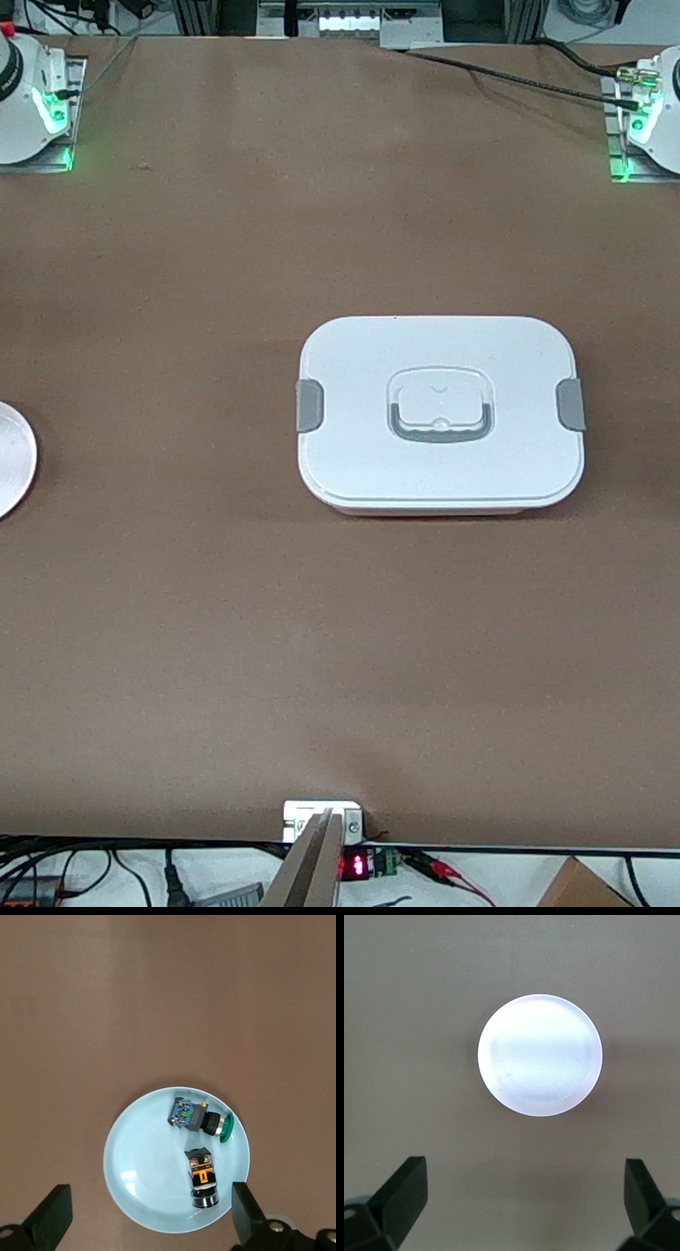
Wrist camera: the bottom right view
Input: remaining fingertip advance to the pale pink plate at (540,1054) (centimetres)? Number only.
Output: 35.8
